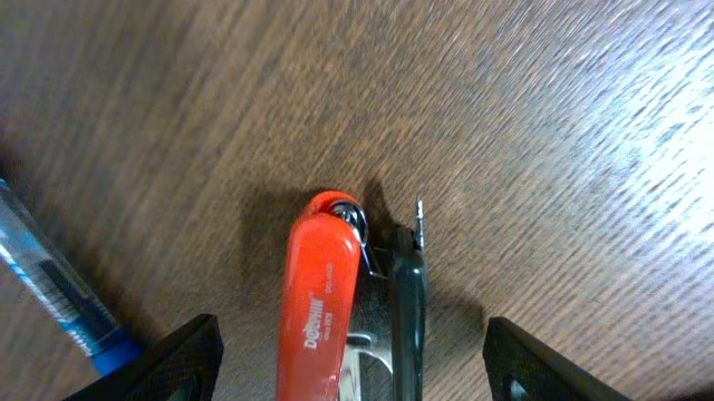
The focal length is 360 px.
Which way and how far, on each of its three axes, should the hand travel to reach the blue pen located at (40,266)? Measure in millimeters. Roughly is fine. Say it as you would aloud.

eighty-six millimetres left, then thirteen millimetres up, then ten millimetres forward

